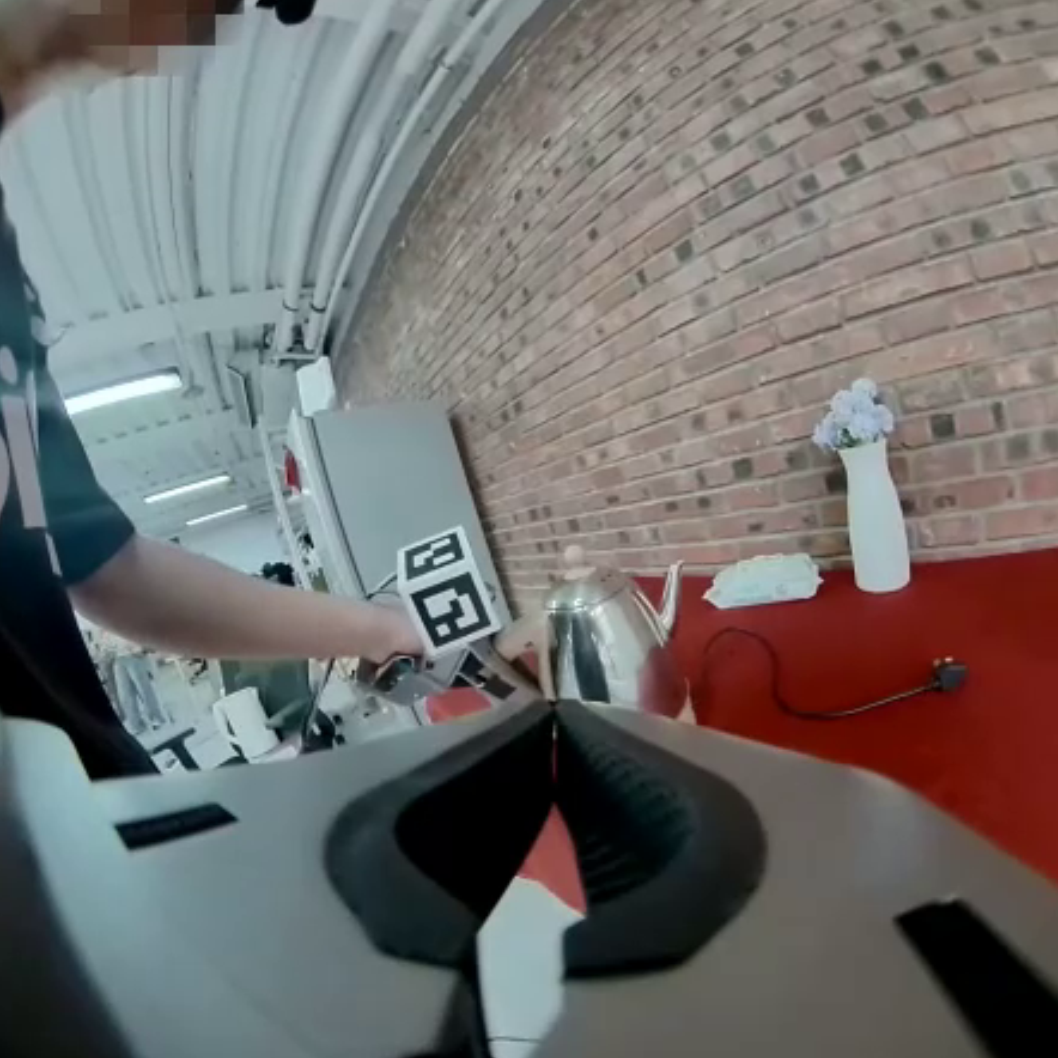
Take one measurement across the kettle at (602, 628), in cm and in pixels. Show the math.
True size ≈ 13.3 cm
Edges: (542, 619), (668, 638)
Apparent size = √((668 − 542)² + (638 − 619)²) = 127 px
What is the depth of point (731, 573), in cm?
66.4
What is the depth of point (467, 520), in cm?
136.0
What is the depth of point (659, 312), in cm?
71.6
